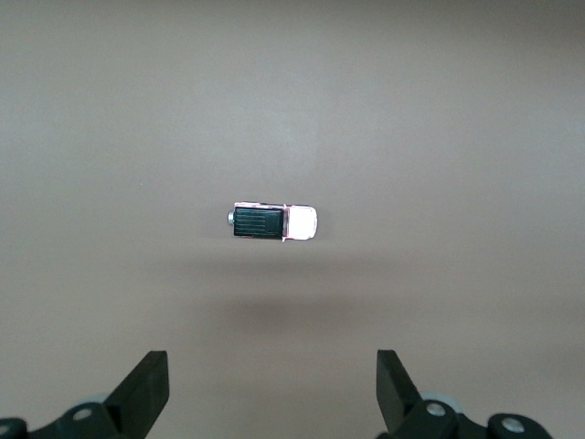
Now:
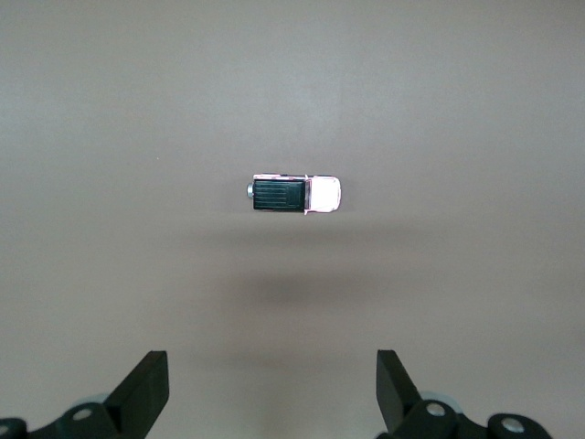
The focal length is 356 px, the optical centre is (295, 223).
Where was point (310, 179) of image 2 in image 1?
[288, 208]
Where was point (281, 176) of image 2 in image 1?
[260, 205]
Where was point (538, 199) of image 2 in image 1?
[497, 231]
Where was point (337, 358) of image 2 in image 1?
[312, 384]
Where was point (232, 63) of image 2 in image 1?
[218, 98]
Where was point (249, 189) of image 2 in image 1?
[230, 216]
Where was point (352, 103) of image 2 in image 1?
[329, 139]
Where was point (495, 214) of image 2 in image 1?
[459, 244]
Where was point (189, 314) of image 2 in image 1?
[165, 339]
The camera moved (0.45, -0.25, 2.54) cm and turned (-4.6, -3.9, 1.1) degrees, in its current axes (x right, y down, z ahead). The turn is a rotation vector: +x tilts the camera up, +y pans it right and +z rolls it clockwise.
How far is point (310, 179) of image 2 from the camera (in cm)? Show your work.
Match in image 1: (288, 208)
Lens distortion: small
Without the rotation = (288, 208) rotated by (4.6, 3.9, -1.1) degrees = (312, 179)
Parallax in x = 312 - 310 = 2 px, too small to triangulate
Depth by eye: about 49.5 cm
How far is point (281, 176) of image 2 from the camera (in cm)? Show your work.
Match in image 1: (260, 205)
Lens distortion: small
Without the rotation = (260, 205) rotated by (4.6, 3.9, -1.1) degrees = (284, 177)
Parallax in x = 284 - 281 = 3 px, too small to triangulate
Depth by eye: about 49.5 cm
